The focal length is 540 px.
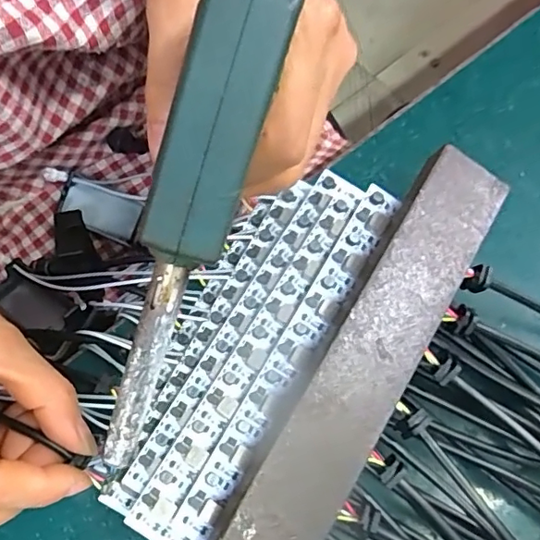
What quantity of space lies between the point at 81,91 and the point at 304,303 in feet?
0.501

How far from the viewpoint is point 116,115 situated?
0.319 m

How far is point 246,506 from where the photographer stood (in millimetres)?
183

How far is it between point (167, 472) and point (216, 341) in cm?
6.2

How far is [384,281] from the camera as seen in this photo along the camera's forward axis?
8.99 inches

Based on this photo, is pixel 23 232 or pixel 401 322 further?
pixel 23 232

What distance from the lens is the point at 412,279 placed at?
234 mm

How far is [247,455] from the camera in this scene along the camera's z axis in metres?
0.208

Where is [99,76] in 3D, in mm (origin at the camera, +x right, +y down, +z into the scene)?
(-88, -95, 281)

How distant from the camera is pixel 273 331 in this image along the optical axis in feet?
0.782

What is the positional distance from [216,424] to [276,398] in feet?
0.090

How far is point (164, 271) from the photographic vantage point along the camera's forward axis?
0.178m

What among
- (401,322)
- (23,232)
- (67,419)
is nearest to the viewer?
(67,419)

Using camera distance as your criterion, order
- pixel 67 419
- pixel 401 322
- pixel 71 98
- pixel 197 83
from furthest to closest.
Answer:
pixel 71 98, pixel 401 322, pixel 67 419, pixel 197 83

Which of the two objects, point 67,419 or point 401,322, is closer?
point 67,419

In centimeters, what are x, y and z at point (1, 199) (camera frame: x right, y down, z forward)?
(-16.4, -4.2, 31.9)

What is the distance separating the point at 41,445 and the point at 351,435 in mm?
126

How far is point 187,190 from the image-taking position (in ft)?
0.544

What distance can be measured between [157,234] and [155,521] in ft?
0.374

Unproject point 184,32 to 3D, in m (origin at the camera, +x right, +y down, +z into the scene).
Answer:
(-0.033, -0.083, 0.209)

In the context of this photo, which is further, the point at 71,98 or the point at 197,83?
the point at 71,98

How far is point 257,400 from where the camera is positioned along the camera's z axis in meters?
0.219
